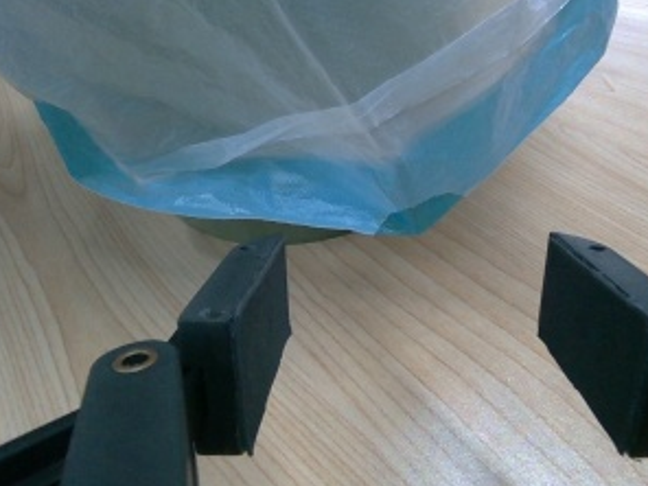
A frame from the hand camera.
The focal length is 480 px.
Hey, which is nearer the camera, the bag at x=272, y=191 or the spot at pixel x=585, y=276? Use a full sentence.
In this photo, of the bag at x=272, y=191 and the spot at pixel x=585, y=276, the one closer to the camera is the spot at pixel x=585, y=276.

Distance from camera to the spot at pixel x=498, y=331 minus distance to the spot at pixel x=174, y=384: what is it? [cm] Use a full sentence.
Along the optical axis, the spot at pixel x=498, y=331 lies beyond the spot at pixel x=174, y=384 by 10cm.

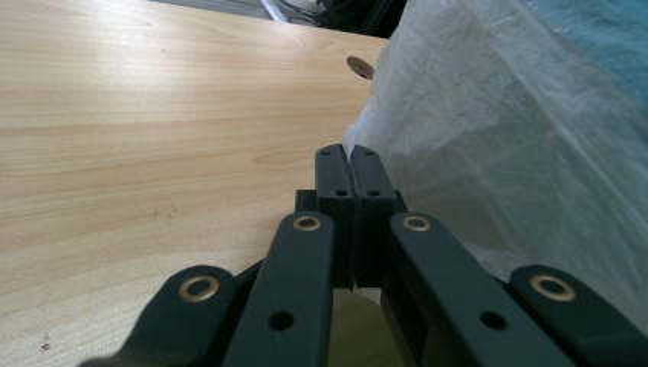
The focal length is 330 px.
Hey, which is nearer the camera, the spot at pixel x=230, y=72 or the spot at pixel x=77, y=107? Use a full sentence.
In this photo, of the spot at pixel x=230, y=72 and the spot at pixel x=77, y=107, the one closer to the camera is the spot at pixel x=77, y=107.

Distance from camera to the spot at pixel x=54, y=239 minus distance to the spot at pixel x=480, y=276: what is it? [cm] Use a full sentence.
Along the optical axis, the spot at pixel x=54, y=239 lies beyond the spot at pixel x=480, y=276 by 11cm.

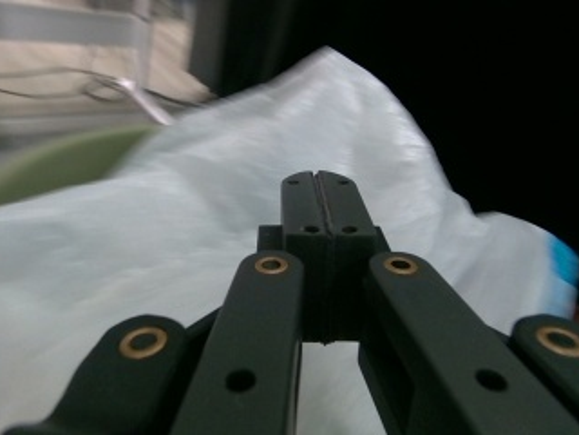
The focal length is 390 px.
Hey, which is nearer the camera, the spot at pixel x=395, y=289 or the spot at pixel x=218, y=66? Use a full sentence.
In this photo, of the spot at pixel x=395, y=289 and the spot at pixel x=218, y=66, the one closer to the camera is the spot at pixel x=395, y=289.

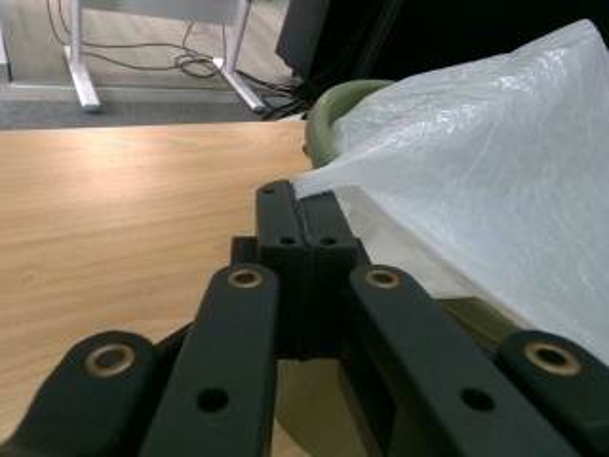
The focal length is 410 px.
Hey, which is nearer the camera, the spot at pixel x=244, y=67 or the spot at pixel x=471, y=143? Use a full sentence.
In this photo, of the spot at pixel x=244, y=67 and the spot at pixel x=471, y=143, the one closer to the camera is the spot at pixel x=471, y=143.

